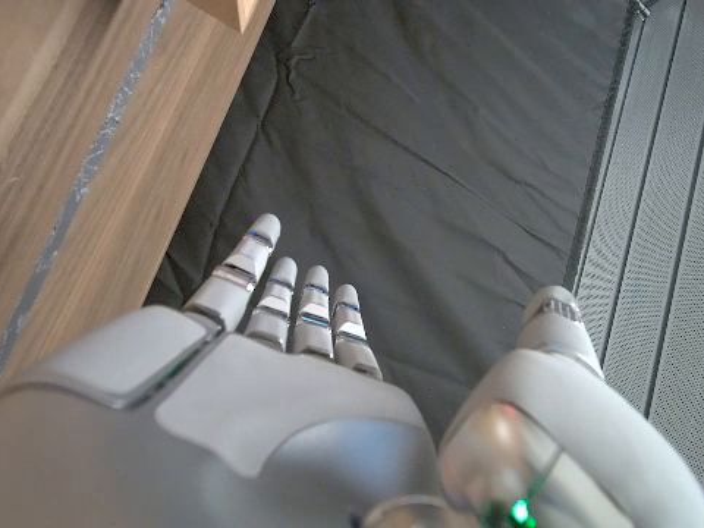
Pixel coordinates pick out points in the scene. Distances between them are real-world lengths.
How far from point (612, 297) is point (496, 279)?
43.93 inches

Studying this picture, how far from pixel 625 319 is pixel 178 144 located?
67.37 inches

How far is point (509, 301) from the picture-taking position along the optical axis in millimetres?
726

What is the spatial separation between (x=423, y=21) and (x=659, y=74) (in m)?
1.641

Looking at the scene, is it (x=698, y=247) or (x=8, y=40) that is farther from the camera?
(x=698, y=247)

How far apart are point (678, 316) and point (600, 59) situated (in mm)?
937

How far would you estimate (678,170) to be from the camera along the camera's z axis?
1.382 m

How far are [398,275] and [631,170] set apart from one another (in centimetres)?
160.5

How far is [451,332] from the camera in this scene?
26.58 inches

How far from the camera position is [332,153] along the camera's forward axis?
24.60 inches

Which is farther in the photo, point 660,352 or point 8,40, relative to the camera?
point 660,352

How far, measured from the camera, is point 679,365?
44.81 inches

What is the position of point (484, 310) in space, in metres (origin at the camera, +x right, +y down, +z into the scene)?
(0.290, 0.094, 0.704)

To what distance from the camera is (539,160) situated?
796 millimetres

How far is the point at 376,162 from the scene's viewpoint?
650 millimetres

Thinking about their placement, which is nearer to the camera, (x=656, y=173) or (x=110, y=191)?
(x=110, y=191)

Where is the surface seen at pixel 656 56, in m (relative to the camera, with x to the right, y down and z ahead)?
(1.516, -0.953, 1.634)

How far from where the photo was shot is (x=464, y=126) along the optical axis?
73.0 centimetres

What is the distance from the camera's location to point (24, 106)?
19.9 cm

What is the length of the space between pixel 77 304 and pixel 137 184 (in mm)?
128

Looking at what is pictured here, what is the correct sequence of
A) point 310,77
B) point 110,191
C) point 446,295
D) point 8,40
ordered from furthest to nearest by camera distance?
1. point 446,295
2. point 310,77
3. point 110,191
4. point 8,40

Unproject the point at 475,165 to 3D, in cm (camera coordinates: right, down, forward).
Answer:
(27.7, -20.3, 73.1)

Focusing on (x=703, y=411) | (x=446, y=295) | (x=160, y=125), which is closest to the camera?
(x=160, y=125)
